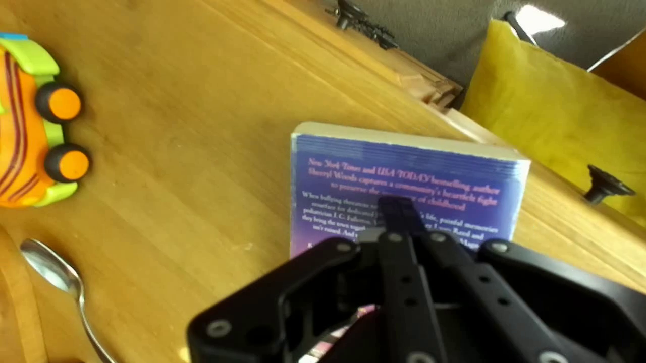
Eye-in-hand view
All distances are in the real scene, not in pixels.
How distant is the point at (626, 68) from the point at (264, 242)?
roughly 15.8 inches
Can you tell how far the point at (44, 160) is from the camera?
roughly 10.2 inches
How far away does the point at (264, 242) sit from the point where this was shot?
roughly 9.4 inches
Can you see whether the point at (7, 306) or the point at (192, 180) is farther from the camera?
the point at (7, 306)
How far off is the point at (44, 160) from the point at (7, 306)?
roughly 7.5 inches
Which is nearer to the camera, would you say: the point at (324, 120) or the point at (626, 68)?
the point at (324, 120)
depth from camera for the point at (259, 220)
roughly 9.3 inches
